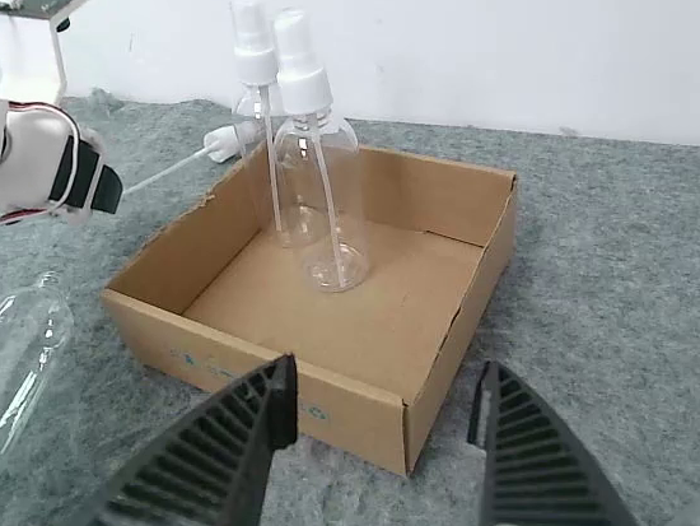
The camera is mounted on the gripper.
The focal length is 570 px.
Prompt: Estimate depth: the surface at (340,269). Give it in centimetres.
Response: Roughly 40.7 cm.

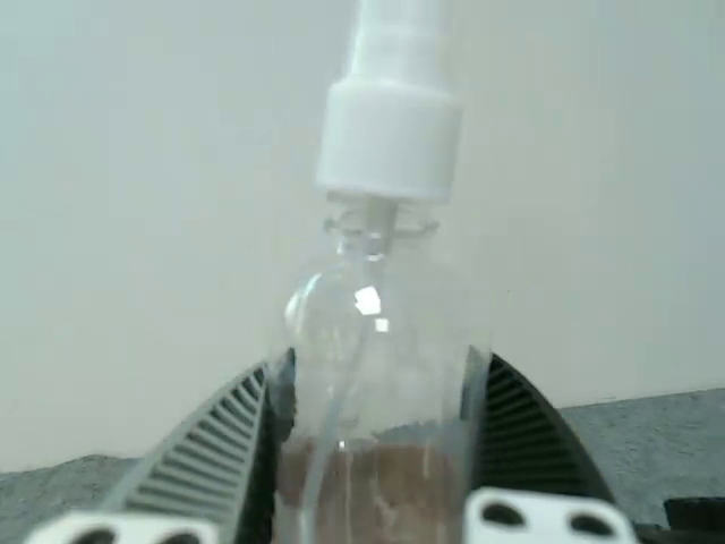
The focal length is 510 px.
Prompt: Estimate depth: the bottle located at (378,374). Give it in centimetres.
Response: Roughly 10.5 cm.

